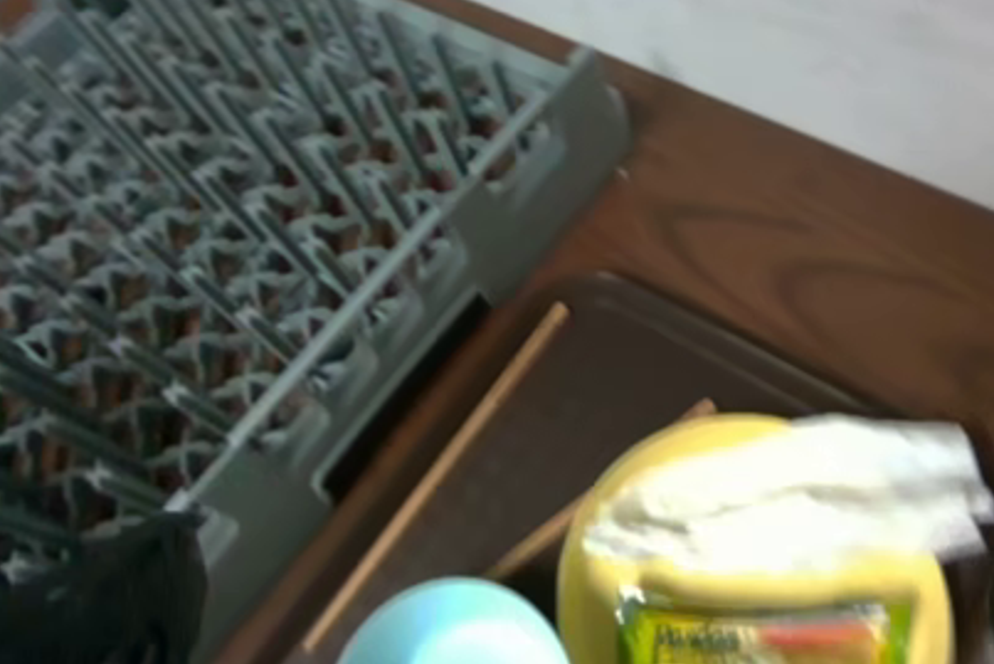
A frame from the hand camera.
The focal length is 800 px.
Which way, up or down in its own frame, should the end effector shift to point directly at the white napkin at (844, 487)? down
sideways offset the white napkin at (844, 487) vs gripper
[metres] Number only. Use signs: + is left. -0.124
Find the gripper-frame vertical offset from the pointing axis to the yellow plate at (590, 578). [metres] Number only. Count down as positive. 0.232
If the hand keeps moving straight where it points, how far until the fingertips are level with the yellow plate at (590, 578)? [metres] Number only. 0.242
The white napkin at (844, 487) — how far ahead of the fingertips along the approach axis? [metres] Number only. 0.245
